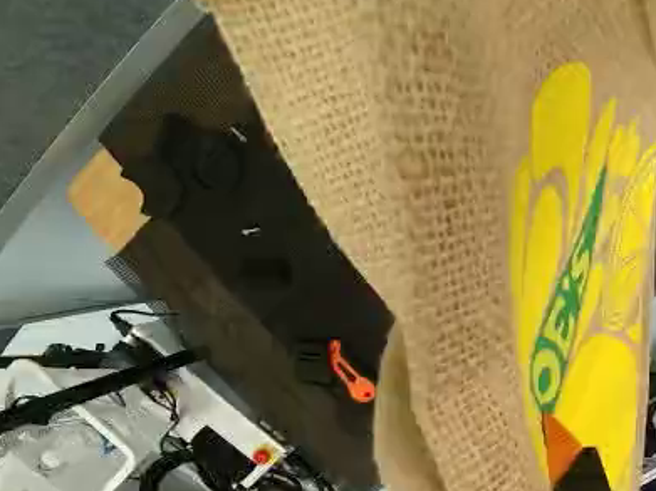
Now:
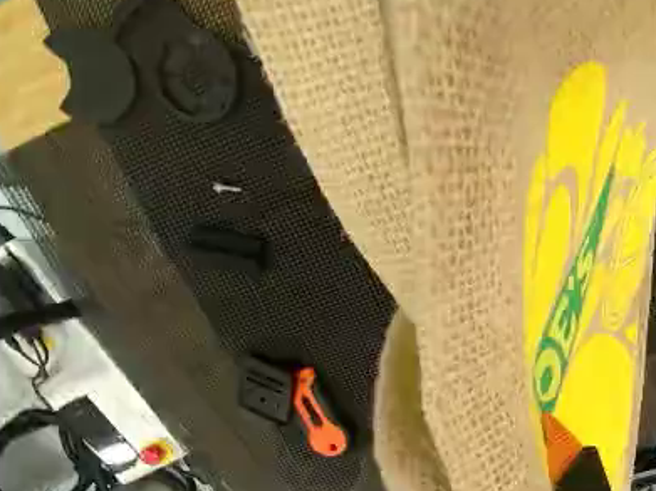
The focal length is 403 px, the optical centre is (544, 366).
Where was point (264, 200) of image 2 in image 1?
[277, 229]
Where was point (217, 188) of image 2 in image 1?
[245, 232]
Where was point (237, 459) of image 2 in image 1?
[310, 425]
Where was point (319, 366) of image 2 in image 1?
[343, 336]
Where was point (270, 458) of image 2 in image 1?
[331, 418]
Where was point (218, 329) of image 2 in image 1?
[272, 330]
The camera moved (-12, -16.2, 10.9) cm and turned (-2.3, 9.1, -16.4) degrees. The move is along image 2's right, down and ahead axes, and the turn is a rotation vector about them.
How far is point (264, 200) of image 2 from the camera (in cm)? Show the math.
Match in image 1: (277, 229)
Lens distortion: small
With the camera's turn undone = (277, 229) rotated by (2.3, -9.1, 16.4) degrees = (230, 102)
Parallax in y = 102 − 200 = -98 px
Pixels from centre = 102 − 366 = -264 px
Depth = (focal length × move down − pixels from centre × move ahead) ÷ parallax = (403 × (-16.2) − (-264) × 10.9) ÷ (-98) = (-6528.6 − (-2877.6)) ÷ (-98) = -3651 ÷ (-98) = 37.3 cm
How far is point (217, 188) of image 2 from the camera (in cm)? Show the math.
Match in image 1: (245, 232)
Lens distortion: small
With the camera's turn undone = (245, 232) rotated by (2.3, -9.1, 16.4) degrees = (189, 91)
Parallax in y = 91 − 188 = -97 px
Pixels from centre = 91 − 366 = -275 px
Depth = (focal length × move down − pixels from centre × move ahead) ÷ parallax = (403 × (-16.2) − (-275) × 10.9) ÷ (-97) = (-6528.6 − (-2997.5)) ÷ (-97) = -3531.1 ÷ (-97) = 36.4 cm
